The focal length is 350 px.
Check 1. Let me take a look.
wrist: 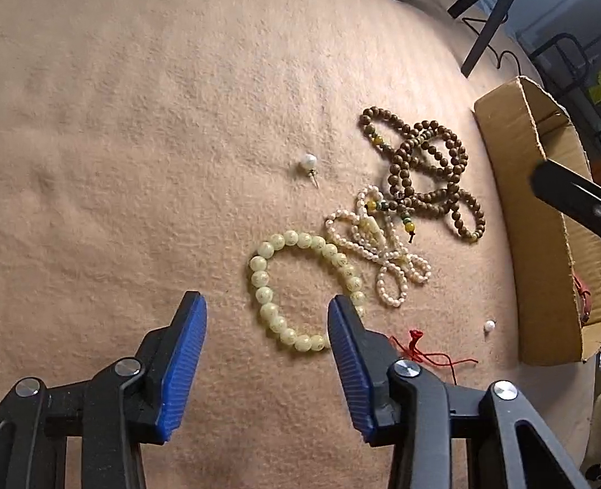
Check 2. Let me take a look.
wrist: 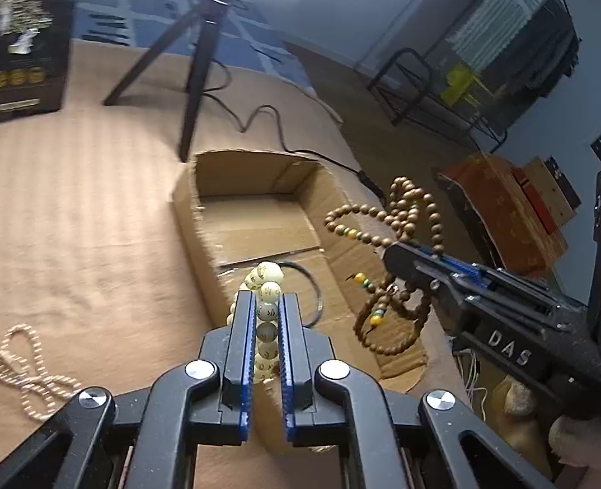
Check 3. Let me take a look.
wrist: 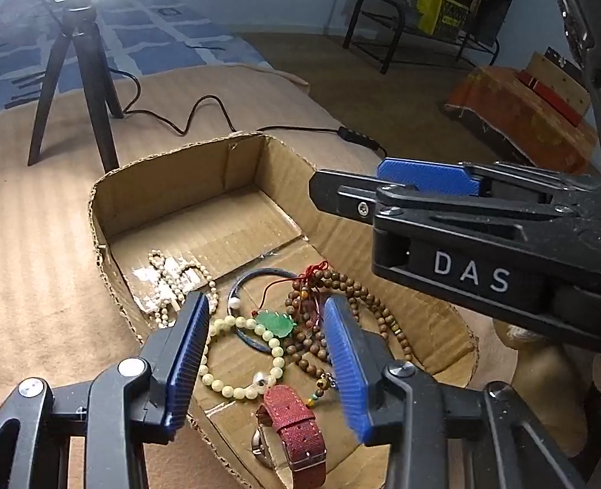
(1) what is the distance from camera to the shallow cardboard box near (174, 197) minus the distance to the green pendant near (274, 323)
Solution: about 1.4 inches
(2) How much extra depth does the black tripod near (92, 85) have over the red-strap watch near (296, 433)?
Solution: about 3.5 inches
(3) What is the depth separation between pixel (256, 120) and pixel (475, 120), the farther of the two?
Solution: about 38.3 inches
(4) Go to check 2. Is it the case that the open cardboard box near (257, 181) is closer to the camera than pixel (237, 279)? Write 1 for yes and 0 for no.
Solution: 0
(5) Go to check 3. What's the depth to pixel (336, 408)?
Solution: about 8.6 inches
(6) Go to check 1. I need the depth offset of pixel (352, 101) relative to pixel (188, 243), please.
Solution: about 2.7 inches
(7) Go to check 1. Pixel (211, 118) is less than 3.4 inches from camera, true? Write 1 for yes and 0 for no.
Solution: 0
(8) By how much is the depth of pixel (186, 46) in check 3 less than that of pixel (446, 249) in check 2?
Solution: 31.1 inches
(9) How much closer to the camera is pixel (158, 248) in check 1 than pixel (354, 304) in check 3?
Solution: 5.0 inches
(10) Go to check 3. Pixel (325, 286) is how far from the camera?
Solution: about 10.7 inches
